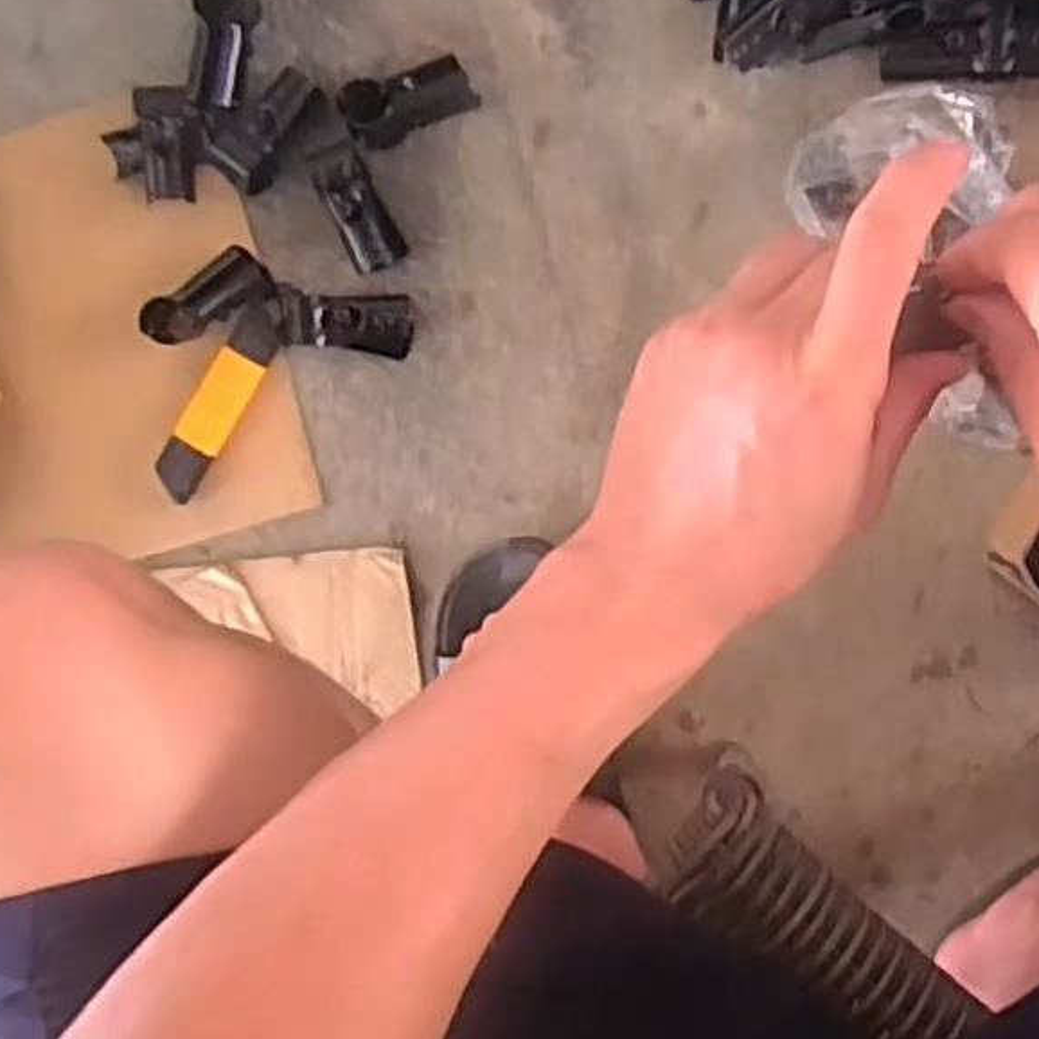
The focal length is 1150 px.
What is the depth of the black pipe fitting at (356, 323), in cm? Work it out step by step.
Edges: (282, 319), (416, 329)
Actual span: about 8.5 cm
Span in pixels = sqrt((416 - 282)^2 + (329 - 319)^2) = 134 px
Depth = focal length * actual span / span in pixels = 1150 * 8.5 / 134 = 72.9 cm
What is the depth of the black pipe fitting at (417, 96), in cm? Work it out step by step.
Edges: (347, 127), (466, 71)
Actual span: about 8.2 cm
Span in pixels = sqrt((466 - 347)^2 + (127 - 71)^2) = 132 px
Depth = focal length * actual span / span in pixels = 1150 * 8.2 / 132 = 71.4 cm
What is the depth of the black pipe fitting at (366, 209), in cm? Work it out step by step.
Edges: (328, 152), (389, 269)
Actual span: about 8.4 cm
Span in pixels = sqrt((389 - 328)^2 + (269 - 152)^2) = 132 px
Depth = focal length * actual span / span in pixels = 1150 * 8.4 / 132 = 73.2 cm
